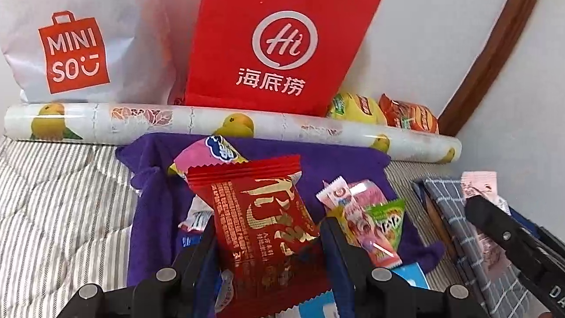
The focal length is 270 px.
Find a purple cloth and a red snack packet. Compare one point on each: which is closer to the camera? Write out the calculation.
Purple cloth: at (166, 197), depth ≈ 25.8 cm
Red snack packet: at (266, 230), depth ≈ 9.9 cm
Depths: 9.9 < 25.8
Closer to the camera: red snack packet
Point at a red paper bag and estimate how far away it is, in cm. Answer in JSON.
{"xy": [283, 21], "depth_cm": 30.1}
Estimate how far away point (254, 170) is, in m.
0.12
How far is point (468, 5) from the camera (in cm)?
42.5
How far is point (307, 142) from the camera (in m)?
0.38
